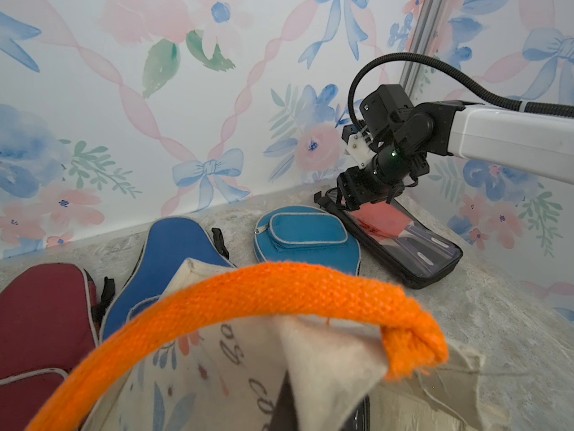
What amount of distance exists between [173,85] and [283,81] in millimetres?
205

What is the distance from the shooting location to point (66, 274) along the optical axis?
1.435 feet

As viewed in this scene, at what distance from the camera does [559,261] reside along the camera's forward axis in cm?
55.6

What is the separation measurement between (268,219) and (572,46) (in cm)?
59.2

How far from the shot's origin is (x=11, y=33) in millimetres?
373

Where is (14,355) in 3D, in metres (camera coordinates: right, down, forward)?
(-0.291, 0.140, 0.347)

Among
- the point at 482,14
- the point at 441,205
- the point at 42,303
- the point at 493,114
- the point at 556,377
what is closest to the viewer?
the point at 493,114

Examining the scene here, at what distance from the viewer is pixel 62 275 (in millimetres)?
434

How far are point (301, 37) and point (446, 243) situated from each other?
0.445 metres

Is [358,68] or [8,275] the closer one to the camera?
[8,275]

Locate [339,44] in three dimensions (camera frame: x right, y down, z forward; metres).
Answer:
(0.109, -0.329, 0.600)

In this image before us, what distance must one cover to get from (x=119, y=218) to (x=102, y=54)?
0.260m

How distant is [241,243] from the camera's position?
0.566 meters

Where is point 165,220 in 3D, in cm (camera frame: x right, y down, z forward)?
(-20.7, 0.7, 53.5)

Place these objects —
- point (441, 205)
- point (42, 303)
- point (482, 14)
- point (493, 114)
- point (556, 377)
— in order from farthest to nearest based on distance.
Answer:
point (441, 205)
point (482, 14)
point (556, 377)
point (42, 303)
point (493, 114)

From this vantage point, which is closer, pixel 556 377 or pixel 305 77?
pixel 556 377

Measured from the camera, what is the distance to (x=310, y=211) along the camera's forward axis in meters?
0.593

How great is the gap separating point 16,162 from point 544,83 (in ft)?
2.837

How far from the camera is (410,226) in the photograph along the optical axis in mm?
569

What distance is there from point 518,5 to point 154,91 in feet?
2.177

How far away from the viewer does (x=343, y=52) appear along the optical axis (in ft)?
2.018

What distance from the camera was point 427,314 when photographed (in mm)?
85

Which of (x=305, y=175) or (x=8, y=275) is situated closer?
(x=8, y=275)
